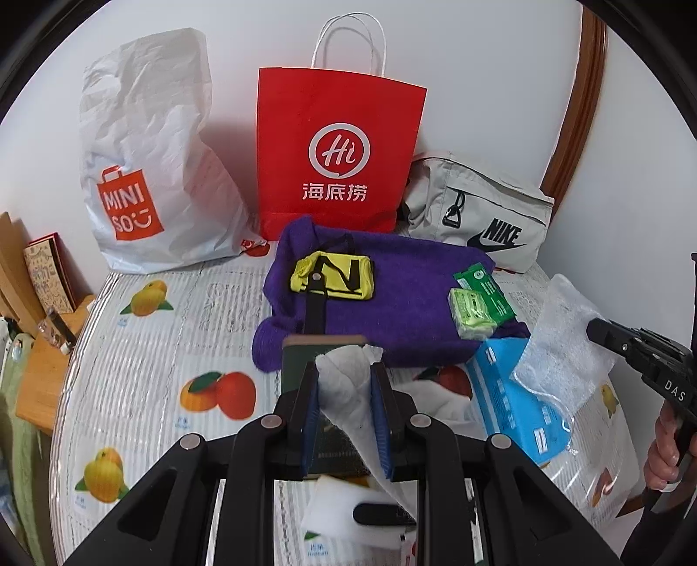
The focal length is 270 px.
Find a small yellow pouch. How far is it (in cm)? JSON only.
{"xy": [347, 274], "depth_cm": 35.5}
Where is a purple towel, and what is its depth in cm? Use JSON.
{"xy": [407, 319], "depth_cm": 34.3}
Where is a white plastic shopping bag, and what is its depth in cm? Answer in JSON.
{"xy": [163, 201], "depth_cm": 23.7}
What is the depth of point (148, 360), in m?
0.245
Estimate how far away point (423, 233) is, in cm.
44.9
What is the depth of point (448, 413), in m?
0.220
